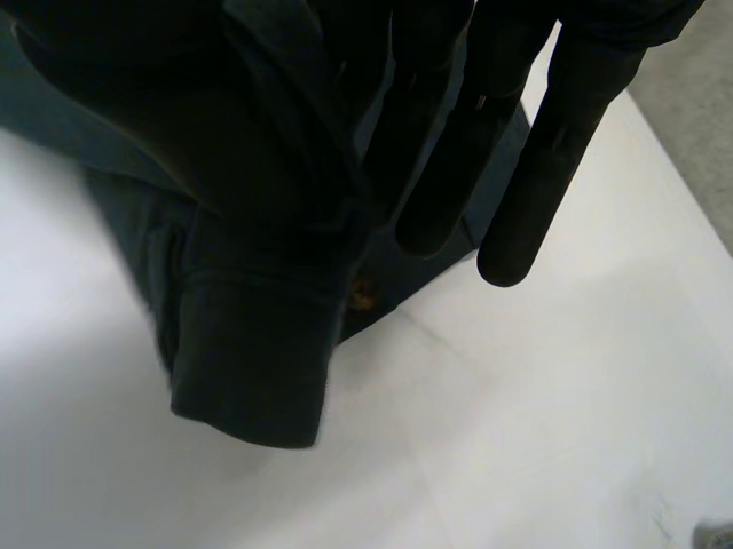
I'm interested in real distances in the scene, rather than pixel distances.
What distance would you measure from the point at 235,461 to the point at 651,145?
1.987ft

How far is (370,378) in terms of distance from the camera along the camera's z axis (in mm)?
228

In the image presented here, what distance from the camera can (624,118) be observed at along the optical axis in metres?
0.550

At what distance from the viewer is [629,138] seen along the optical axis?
0.527m

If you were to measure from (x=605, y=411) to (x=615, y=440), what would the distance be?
19mm

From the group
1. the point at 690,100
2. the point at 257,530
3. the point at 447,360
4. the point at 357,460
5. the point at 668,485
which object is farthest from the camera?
the point at 690,100

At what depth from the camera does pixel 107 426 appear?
167 mm

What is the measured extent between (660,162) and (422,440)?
0.517 metres

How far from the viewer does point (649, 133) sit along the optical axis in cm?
58.0

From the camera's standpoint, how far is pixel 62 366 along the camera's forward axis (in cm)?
16.8

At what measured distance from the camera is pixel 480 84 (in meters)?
0.118

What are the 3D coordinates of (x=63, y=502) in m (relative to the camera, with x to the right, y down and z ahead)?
(-0.102, 0.080, 0.153)

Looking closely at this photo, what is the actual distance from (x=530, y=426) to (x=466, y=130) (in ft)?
0.683

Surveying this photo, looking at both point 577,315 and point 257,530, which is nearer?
point 257,530

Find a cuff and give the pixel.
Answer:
[253, 366]

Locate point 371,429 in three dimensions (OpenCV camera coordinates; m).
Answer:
(0.004, 0.076, 0.217)

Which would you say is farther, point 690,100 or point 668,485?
point 690,100

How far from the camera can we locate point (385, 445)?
0.217 m
